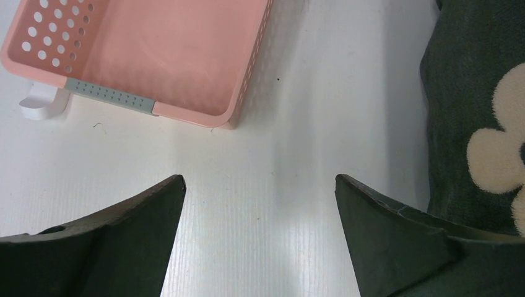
What's the distance to the pink basket at (155,57) from the camera position?
Close to 30.8 centimeters.
From the wrist camera view, is the pink basket at (155,57) on the gripper's left side? Reply YES or NO.
YES
gripper pushed 10 centimeters where it points... still short of the large black flower-print blanket at (473,63)? Reply YES or NO.
NO
In which direction and by how much should the end effector translate sideways to align with the large black flower-print blanket at (473,63)?
14.6 centimeters right, roughly.
